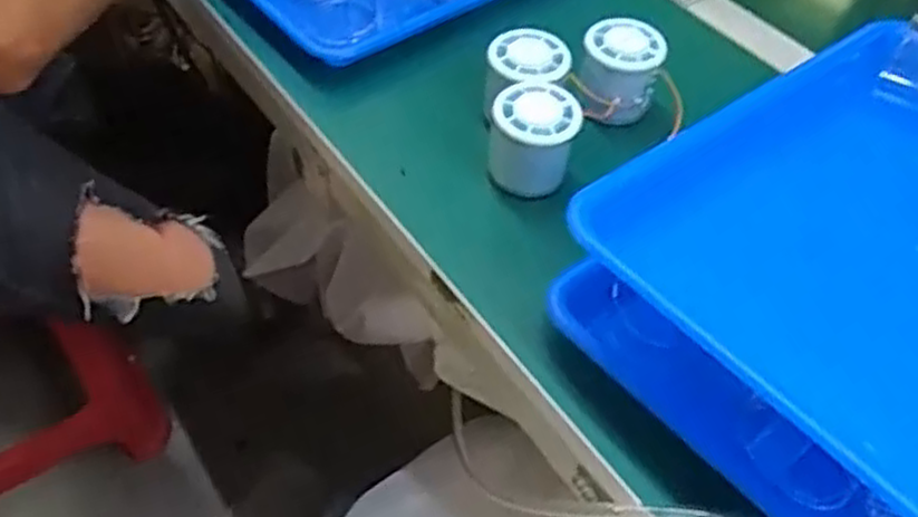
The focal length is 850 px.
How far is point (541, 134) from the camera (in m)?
0.543
